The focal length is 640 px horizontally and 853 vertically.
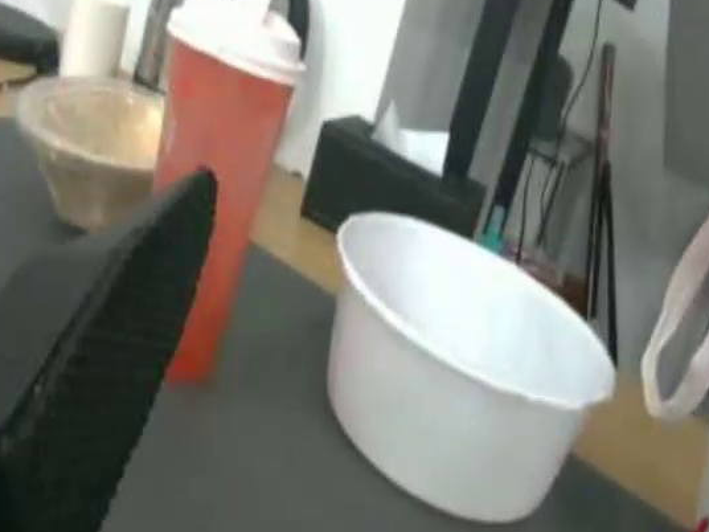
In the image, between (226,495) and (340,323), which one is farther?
(340,323)

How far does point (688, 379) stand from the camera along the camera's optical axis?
34.2 centimetres

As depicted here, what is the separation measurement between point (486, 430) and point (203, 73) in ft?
0.803

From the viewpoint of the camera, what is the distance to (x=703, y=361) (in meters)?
0.331

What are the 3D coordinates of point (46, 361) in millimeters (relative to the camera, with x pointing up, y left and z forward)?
(-8, 35, 80)

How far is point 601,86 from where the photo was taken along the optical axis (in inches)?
105.84

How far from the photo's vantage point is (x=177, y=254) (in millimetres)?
111

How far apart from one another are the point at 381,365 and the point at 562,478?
0.704 ft

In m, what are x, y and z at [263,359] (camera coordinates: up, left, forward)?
(-0.054, 0.069, 0.529)

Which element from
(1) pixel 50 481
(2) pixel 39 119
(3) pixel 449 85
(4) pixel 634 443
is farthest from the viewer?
(3) pixel 449 85

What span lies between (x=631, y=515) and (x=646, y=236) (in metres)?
2.691

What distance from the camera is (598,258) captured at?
2858mm

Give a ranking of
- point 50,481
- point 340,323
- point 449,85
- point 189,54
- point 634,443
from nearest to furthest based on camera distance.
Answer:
point 50,481 < point 189,54 < point 340,323 < point 634,443 < point 449,85

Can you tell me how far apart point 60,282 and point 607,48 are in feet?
9.532

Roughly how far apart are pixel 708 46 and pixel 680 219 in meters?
1.358

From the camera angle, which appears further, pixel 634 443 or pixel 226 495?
pixel 634 443

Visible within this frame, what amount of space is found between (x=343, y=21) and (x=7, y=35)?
0.430 metres

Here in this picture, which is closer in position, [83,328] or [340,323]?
[83,328]

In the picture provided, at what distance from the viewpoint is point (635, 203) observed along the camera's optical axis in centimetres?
295.1

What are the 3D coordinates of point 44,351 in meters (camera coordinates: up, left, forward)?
(-0.007, 0.036, 0.081)

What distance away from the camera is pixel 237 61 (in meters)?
0.391

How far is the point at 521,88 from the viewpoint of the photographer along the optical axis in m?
1.382

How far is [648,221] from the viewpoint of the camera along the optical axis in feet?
9.639
